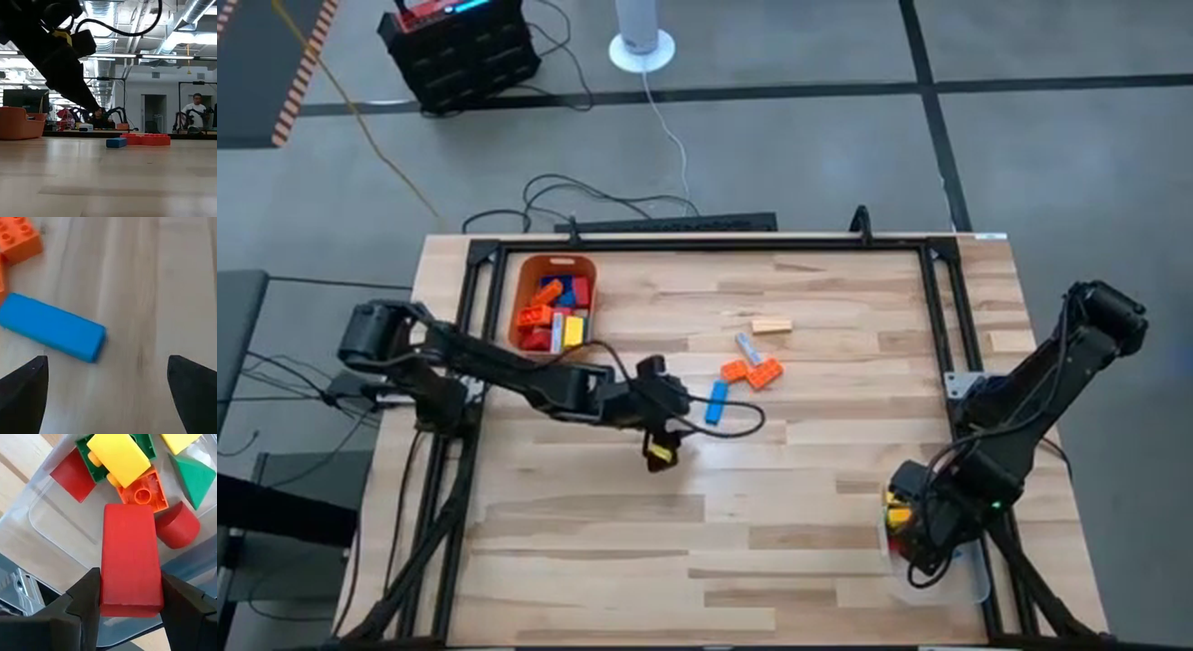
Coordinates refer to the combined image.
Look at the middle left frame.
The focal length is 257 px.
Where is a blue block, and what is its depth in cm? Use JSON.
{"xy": [51, 327], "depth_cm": 17.3}
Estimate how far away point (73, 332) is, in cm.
17.1
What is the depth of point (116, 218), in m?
0.23
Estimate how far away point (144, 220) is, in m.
0.23
